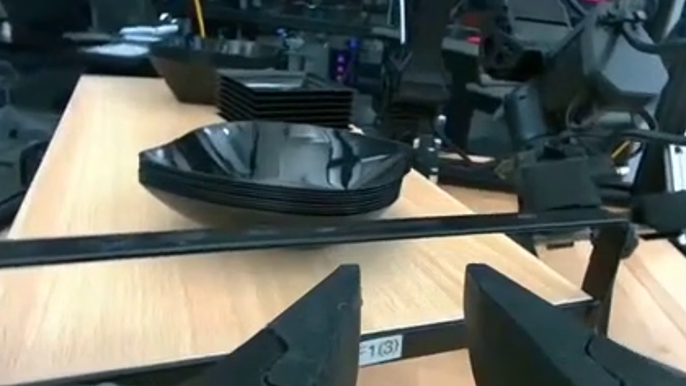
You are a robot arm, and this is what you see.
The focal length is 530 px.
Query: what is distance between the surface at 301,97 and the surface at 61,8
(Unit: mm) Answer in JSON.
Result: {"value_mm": 2969}
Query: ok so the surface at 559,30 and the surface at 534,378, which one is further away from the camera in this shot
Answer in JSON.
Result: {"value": "surface at 559,30"}
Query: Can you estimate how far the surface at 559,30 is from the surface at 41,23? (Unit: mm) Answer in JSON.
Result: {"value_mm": 2822}
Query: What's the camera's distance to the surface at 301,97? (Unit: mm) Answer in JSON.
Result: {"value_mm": 295}
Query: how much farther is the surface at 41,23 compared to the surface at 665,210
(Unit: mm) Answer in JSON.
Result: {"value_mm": 2246}
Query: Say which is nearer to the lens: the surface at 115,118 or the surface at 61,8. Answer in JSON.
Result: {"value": "surface at 115,118"}
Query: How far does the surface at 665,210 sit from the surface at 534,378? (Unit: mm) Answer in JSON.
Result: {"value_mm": 370}
